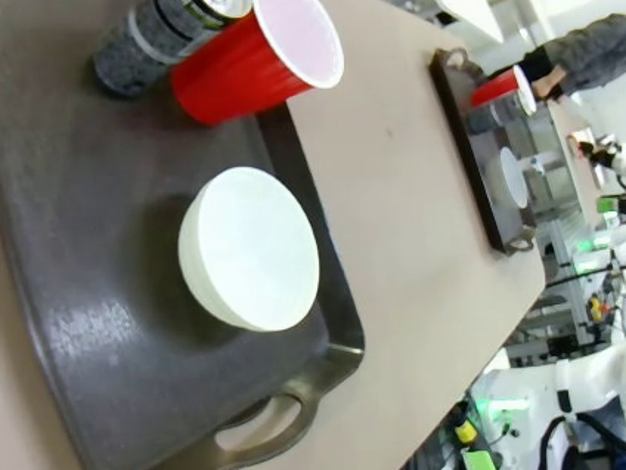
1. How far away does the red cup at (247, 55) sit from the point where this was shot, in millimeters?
354
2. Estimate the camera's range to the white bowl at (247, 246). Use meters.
0.351
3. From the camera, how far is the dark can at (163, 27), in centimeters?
29.6
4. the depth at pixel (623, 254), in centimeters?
286.6
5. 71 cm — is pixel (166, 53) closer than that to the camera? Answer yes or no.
yes
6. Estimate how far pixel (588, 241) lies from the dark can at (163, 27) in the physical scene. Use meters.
3.186
